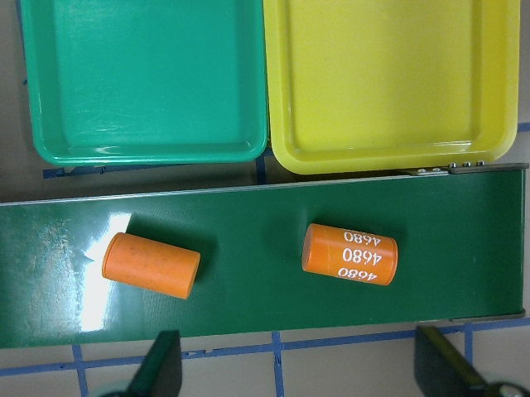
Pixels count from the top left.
In the pointing direction, the distance still to close between the jaws and the plain orange cylinder near (137,260) is 8.0 inches.
I need to move sideways to line up with the plain orange cylinder near (137,260), and the move is 5.3 inches to the left.
